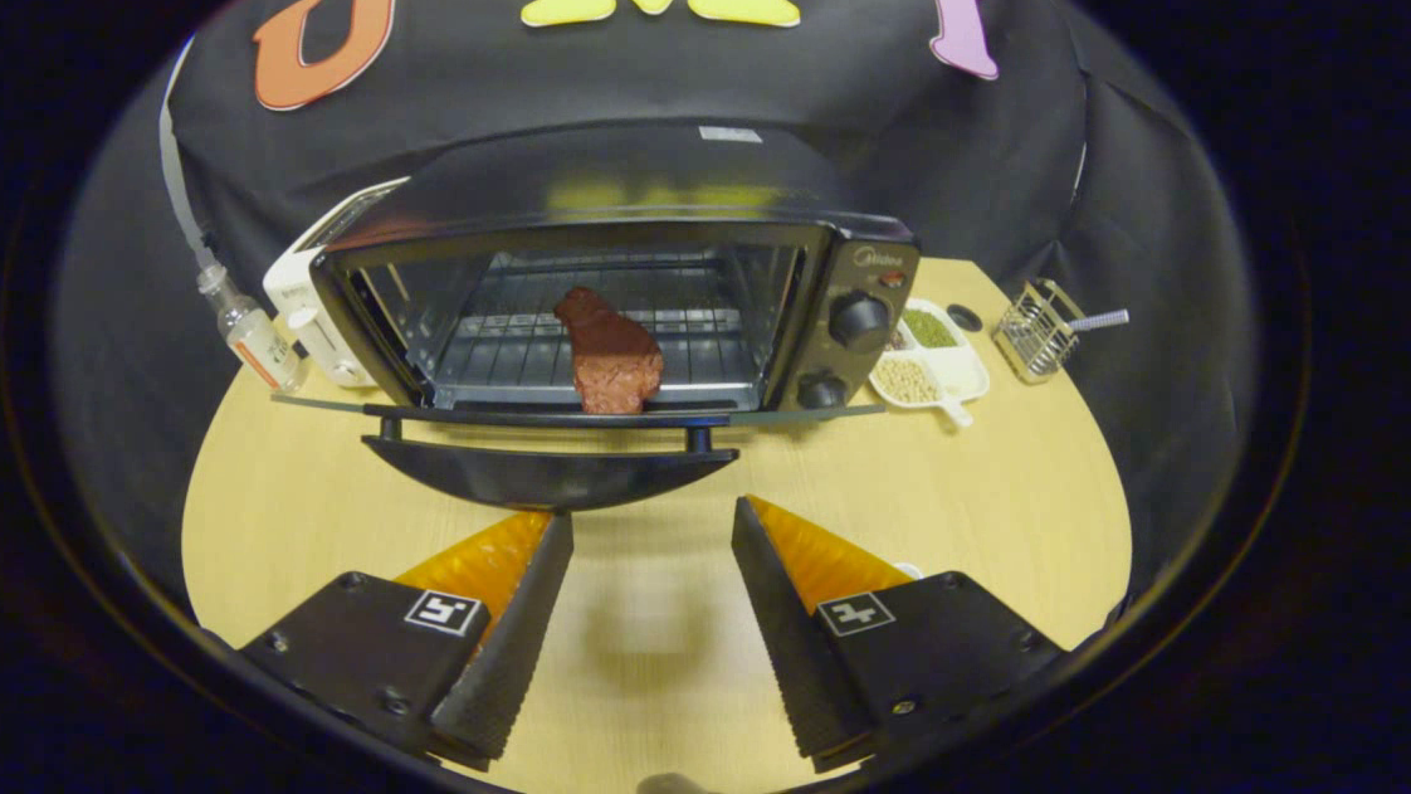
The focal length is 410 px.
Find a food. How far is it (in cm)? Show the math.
Location: (616, 349)
Edges: (573, 359), (650, 337)
Size in the image = sqrt((650 - 573)**2 + (359 - 337)**2) = 80 px
Real size ~ 5.5 cm
Distance from the camera = focal length * real size / size in the image = 410 * 5.5 / 80 = 28.2 cm
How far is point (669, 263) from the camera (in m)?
0.41
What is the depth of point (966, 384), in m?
0.31
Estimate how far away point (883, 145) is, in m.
0.45
